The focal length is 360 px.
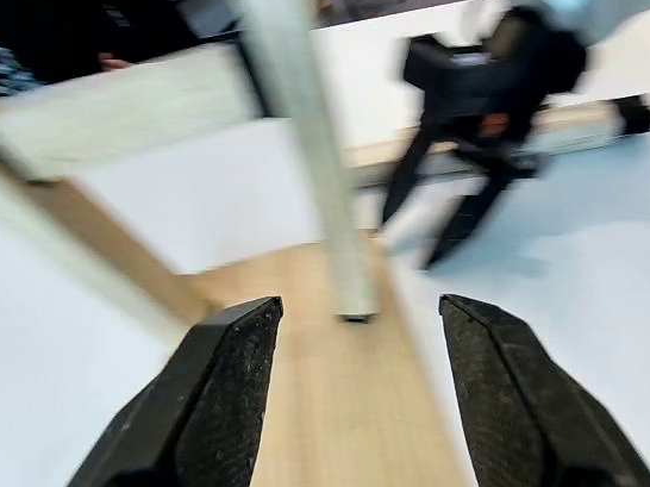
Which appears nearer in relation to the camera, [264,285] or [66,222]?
[66,222]

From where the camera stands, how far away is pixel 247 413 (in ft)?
0.24

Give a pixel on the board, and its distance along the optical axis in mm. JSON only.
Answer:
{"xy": [339, 426], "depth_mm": 190}

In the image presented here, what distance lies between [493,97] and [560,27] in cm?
4.6

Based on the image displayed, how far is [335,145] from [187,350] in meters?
0.11

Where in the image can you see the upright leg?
[304,141]

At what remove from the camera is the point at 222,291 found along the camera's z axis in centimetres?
27.2

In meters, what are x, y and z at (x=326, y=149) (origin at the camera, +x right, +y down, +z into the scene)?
(0.001, -0.038, 0.154)

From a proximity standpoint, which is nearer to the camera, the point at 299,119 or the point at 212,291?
the point at 299,119

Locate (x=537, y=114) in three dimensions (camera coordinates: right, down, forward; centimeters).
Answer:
(13.0, -7.8, 22.2)

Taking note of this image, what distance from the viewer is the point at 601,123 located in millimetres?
276

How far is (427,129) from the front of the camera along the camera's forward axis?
0.23 metres

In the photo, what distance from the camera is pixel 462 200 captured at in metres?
0.23

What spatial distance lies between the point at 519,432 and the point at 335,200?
0.422ft

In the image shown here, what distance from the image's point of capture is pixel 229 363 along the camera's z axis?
0.07 metres

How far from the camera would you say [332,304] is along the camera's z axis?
0.24 meters

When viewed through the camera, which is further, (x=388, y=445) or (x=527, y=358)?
(x=388, y=445)

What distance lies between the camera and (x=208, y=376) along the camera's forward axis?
6.1 cm

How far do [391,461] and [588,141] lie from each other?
11.12 inches
